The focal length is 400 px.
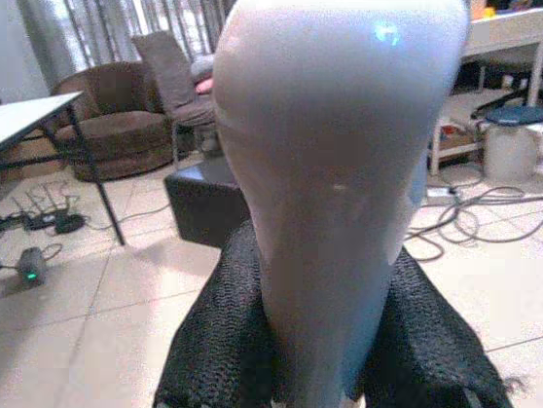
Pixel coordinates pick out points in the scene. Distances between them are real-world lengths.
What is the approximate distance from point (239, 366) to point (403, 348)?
24mm

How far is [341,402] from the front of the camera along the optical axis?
6.7cm

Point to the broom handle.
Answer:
(339,172)

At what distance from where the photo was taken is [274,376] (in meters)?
0.063

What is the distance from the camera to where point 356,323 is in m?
0.057

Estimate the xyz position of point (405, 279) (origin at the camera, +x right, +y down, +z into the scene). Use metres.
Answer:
(0.023, 0.013, 0.067)

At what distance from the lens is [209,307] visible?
0.064 meters

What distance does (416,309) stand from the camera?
62 mm

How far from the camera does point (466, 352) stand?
2.20 inches

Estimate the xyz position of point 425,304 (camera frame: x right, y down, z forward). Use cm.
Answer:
(2.4, 1.6, 6.2)

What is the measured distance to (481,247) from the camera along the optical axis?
124.2cm

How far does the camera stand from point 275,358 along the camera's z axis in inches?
2.51
